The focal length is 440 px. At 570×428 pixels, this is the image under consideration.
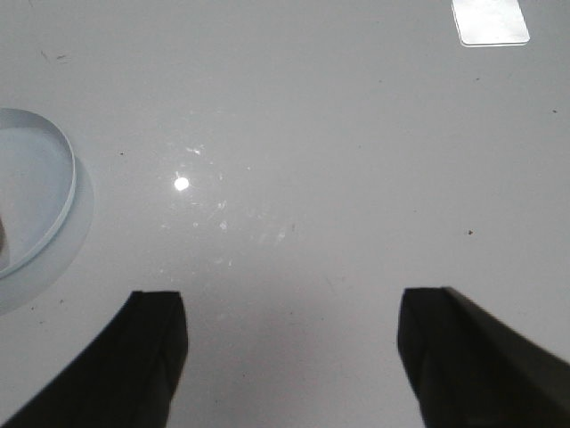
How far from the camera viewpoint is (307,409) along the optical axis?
318mm

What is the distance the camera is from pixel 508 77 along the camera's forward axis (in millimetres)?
447

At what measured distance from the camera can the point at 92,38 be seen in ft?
1.64

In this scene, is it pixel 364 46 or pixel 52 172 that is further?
pixel 364 46

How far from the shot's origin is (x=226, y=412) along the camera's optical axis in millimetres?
319

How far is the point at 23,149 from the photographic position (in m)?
0.43

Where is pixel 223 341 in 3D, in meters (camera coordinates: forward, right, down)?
(0.341, -0.045, 0.106)

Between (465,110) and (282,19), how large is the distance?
22.4cm

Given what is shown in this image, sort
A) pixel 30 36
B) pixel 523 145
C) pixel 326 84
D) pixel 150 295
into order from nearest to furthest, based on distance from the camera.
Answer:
pixel 150 295 → pixel 523 145 → pixel 326 84 → pixel 30 36

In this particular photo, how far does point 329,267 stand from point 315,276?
0.57 inches

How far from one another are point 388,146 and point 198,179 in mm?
182

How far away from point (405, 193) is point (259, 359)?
18.9cm

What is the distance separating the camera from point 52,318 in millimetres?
356

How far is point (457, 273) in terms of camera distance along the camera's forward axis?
35.7cm

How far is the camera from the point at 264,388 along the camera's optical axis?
32.5 cm

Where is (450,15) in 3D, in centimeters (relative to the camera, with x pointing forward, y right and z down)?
(48.9, 18.6, -20.8)

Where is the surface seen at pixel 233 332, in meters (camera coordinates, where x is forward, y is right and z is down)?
(0.344, -0.038, 0.100)

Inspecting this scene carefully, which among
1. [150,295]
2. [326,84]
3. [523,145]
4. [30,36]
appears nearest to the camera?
[150,295]

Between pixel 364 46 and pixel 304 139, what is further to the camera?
pixel 364 46

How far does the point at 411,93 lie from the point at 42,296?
1.262 feet

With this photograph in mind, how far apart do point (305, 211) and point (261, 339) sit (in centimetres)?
11.5

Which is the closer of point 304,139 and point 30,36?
point 304,139

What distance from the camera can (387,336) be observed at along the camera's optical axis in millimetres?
337
